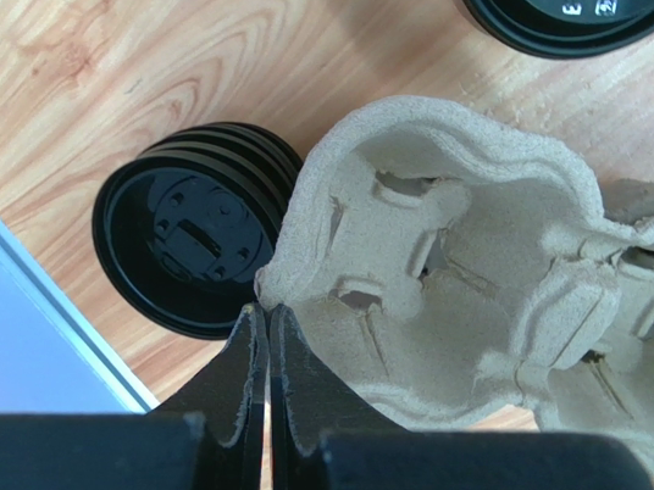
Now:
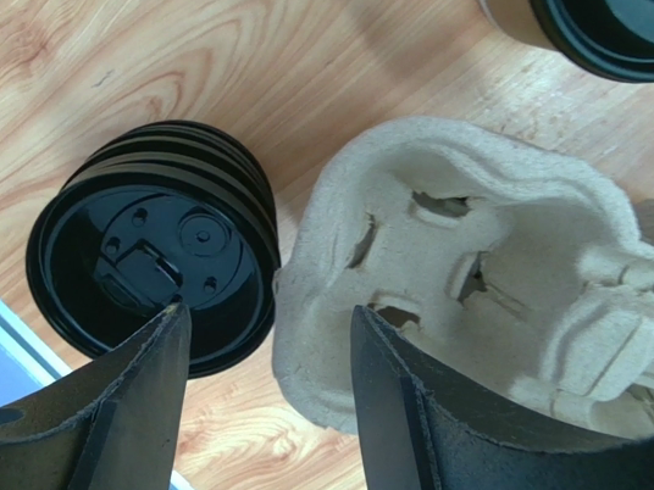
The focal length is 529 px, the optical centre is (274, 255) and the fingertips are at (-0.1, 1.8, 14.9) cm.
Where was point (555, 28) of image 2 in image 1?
[481, 15]
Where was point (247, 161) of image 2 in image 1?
[274, 148]
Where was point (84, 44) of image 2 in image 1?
[119, 58]
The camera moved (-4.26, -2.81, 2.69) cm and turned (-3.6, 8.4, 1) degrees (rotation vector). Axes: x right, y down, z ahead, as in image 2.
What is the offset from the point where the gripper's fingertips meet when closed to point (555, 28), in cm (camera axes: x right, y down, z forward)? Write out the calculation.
Match in image 1: (481, 15)
Lens distortion: small
With the camera's turn undone = (481, 15) rotated by (3.6, -8.4, -1) degrees = (396, -17)
Disparity in x = 396 − 555 = -159 px
Pixels from centre = 396 − 274 = 122 px
Depth = (focal length × move right − pixels from centre × move ahead) ÷ disparity = (529 × (-4.26) − 122 × 2.69) ÷ (-159) = (-2253.54 − 328.18) ÷ (-159) = -2581.72 ÷ (-159) = 16.2 cm
Right of the camera ≈ 8.7 cm
Down from the camera ≈ -7.1 cm
From the fingertips = (right, down, depth) − fingertips = (8.7, -7.1, 16.2) − (-0.1, 1.8, 14.9) = (8.8, -8.9, 1.3) cm
Would the fingertips close on that exact spot? no
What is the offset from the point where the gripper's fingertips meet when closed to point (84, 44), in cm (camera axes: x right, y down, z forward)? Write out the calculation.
Match in image 1: (119, 58)
Lens distortion: small
With the camera's turn undone = (119, 58) rotated by (3.6, -8.4, -1) degrees = (21, 10)
Disparity in x = 21 − 84 = -63 px
Pixels from centre = 21 − 274 = -253 px
Depth = (focal length × move right − pixels from centre × move ahead) ÷ disparity = (529 × (-4.26) − (-253) × 2.69) ÷ (-63) = (-2253.54 − (-680.57)) ÷ (-63) = -1572.97 ÷ (-63) = 25.0 cm
Right of the camera ≈ -9.0 cm
Down from the camera ≈ -10.1 cm
From the fingertips = (right, down, depth) − fingertips = (-9.0, -10.1, 25.0) − (-0.1, 1.8, 14.9) = (-8.9, -11.9, 10.1) cm
Would the fingertips close on that exact spot? no
